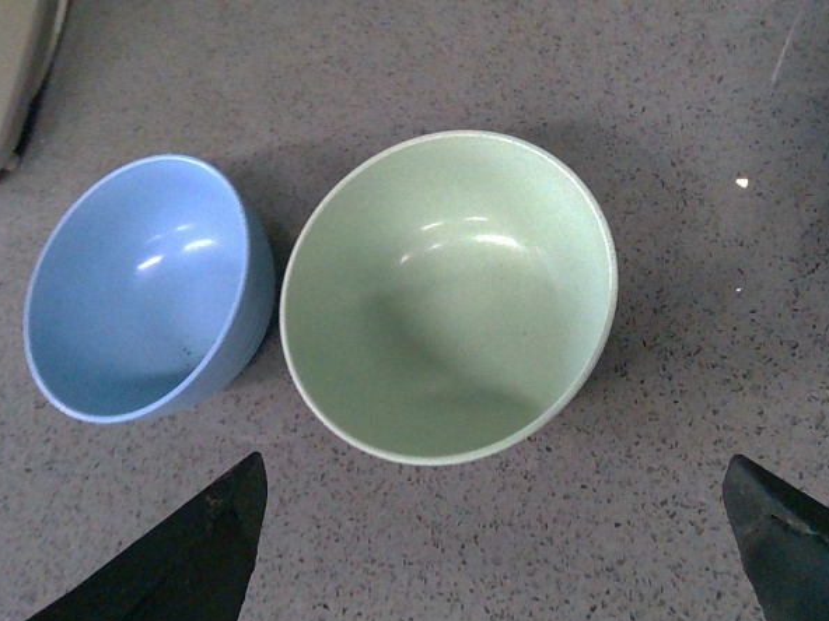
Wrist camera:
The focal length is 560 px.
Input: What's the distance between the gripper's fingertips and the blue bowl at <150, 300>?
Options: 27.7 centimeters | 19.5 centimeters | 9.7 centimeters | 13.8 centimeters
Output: 27.7 centimeters
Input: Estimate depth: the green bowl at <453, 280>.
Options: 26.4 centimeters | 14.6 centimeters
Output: 26.4 centimeters
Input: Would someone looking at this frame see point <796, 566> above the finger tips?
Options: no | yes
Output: no
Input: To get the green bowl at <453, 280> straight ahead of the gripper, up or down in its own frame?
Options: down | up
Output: down
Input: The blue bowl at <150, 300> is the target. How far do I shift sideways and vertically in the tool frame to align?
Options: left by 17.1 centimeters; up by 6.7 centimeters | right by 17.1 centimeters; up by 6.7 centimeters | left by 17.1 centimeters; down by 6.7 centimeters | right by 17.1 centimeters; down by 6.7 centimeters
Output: left by 17.1 centimeters; down by 6.7 centimeters
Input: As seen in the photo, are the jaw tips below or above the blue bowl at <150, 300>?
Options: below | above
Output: below
